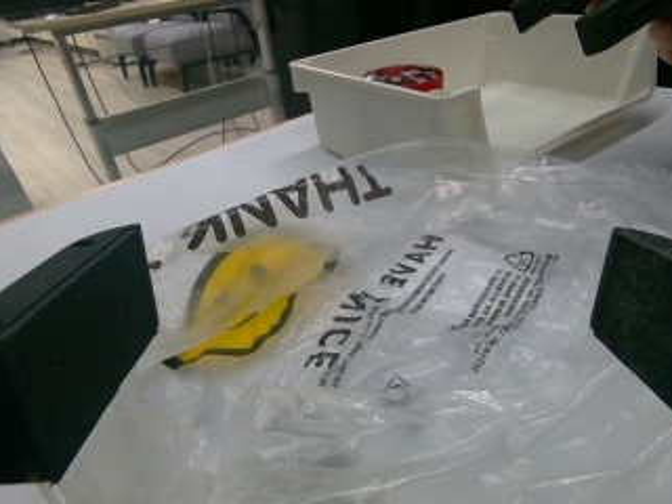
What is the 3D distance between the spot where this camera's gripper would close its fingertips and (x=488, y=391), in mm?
92

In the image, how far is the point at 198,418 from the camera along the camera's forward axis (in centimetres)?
18.7

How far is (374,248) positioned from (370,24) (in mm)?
1460

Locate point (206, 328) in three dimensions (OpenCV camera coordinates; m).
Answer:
(-0.064, 0.038, 0.225)

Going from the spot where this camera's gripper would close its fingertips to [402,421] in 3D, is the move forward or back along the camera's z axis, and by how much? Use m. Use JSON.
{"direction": "forward", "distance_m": 0.056}

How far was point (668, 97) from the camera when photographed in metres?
0.485

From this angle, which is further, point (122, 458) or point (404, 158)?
point (404, 158)

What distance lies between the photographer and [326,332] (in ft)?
0.691

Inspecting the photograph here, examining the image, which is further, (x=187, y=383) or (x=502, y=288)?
(x=502, y=288)

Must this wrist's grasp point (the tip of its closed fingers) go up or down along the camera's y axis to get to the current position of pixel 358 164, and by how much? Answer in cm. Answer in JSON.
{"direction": "up", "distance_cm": 6.0}

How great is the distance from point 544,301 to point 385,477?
12.4 cm

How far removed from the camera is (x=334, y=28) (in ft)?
5.210

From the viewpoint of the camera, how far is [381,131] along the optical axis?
1.146 feet

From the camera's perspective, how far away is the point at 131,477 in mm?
168

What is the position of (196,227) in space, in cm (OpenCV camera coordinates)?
(-7.2, -1.2, 23.4)

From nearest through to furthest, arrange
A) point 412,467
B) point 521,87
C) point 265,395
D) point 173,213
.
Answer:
point 412,467 → point 265,395 → point 173,213 → point 521,87

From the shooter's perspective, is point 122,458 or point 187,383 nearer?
point 122,458

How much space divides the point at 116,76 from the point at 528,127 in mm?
3272

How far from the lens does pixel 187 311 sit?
0.227 meters

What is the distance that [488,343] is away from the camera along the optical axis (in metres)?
0.199

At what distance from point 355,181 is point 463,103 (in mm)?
89

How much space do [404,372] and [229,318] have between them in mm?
96

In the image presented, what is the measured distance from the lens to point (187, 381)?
206 mm

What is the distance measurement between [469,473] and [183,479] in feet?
0.332

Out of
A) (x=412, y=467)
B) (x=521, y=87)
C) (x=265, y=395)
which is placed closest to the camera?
(x=412, y=467)

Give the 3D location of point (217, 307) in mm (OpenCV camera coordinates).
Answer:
(-60, 28, 232)

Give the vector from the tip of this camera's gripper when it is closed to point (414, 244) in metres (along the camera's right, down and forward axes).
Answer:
(0.036, -0.011, 0.166)
